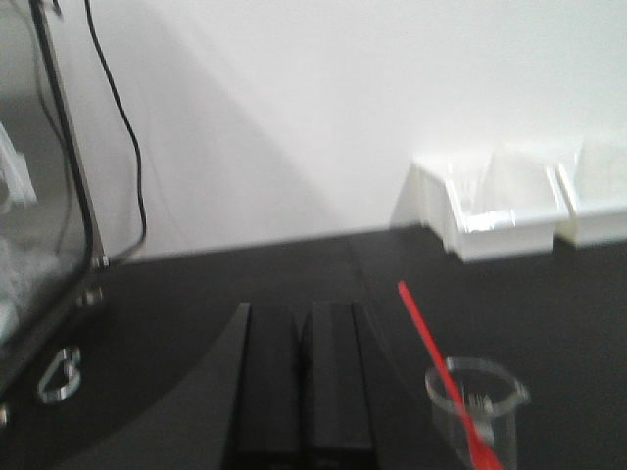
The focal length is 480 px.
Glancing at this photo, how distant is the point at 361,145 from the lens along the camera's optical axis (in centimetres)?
86.4

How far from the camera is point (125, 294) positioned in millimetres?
737

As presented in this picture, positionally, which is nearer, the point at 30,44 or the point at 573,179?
the point at 30,44

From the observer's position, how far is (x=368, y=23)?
0.812m

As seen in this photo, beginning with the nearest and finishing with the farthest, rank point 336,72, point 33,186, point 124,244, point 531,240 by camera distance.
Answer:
point 33,186 → point 531,240 → point 336,72 → point 124,244

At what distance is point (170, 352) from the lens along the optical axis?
54.7cm

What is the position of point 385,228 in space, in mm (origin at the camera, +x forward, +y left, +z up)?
(889, -155, -28)

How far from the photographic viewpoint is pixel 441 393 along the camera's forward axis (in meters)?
0.338

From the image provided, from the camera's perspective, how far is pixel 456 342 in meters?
0.500

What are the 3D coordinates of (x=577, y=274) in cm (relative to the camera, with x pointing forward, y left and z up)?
(61.3, -34.8, -7.8)

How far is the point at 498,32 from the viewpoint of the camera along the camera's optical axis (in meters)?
0.826

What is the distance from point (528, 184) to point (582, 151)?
21.5 centimetres

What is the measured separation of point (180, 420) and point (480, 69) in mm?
882

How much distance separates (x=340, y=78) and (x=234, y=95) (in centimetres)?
18.4

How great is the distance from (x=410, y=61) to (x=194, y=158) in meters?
0.412

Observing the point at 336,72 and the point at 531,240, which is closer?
the point at 531,240

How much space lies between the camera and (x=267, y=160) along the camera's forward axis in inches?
33.96

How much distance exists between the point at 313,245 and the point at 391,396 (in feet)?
2.514

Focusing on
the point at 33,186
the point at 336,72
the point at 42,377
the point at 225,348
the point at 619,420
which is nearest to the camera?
the point at 225,348

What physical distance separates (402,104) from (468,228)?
0.936 feet

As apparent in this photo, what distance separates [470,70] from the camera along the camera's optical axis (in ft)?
2.758

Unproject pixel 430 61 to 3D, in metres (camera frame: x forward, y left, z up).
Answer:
(0.833, -0.221, 0.262)

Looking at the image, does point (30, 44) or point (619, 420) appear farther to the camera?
point (30, 44)
